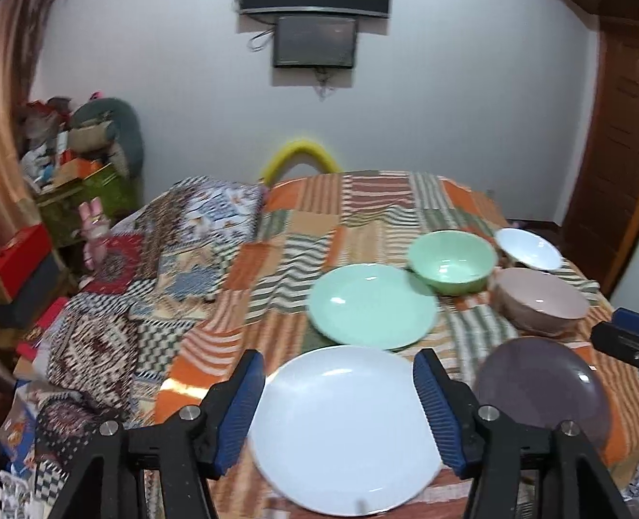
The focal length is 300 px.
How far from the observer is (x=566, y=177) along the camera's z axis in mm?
1752

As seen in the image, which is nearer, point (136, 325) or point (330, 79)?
point (136, 325)

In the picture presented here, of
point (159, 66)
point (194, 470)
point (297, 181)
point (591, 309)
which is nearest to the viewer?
point (194, 470)

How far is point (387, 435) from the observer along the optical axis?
0.815 ft

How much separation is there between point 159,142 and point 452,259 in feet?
5.169

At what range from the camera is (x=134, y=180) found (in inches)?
54.29

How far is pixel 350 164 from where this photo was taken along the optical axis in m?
1.613

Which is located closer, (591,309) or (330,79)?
(591,309)

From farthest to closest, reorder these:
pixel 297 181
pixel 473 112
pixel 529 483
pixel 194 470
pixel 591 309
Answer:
pixel 473 112
pixel 297 181
pixel 591 309
pixel 529 483
pixel 194 470

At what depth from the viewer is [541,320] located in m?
0.292

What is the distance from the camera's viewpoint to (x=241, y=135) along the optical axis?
1.451 m

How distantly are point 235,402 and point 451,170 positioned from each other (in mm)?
1915

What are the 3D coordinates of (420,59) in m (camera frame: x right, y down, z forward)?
(0.524, -1.109, 1.288)

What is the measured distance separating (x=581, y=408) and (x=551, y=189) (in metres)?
2.374

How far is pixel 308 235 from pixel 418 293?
0.308 meters

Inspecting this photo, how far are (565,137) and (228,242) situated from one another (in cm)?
245.4

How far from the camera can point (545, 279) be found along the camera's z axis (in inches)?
15.05

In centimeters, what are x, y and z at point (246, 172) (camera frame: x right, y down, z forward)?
(-40.7, -48.3, 156.4)

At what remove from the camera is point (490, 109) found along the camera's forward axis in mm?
1457

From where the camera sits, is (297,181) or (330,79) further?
(330,79)

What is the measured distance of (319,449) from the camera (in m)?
0.241

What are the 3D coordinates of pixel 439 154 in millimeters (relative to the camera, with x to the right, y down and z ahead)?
(714, -652, 1620)

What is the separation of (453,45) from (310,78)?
85.3 centimetres
